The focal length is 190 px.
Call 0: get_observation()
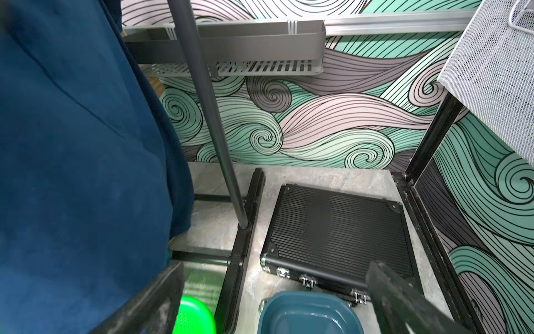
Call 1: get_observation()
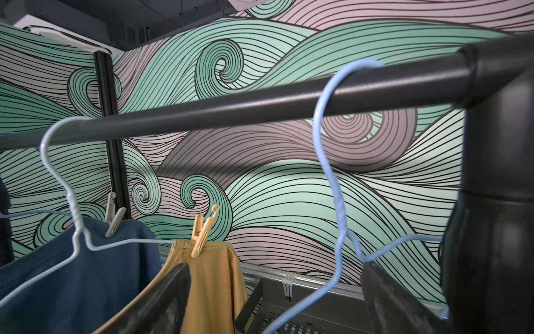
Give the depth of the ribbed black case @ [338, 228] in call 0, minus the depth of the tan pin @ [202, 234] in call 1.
13.2cm.
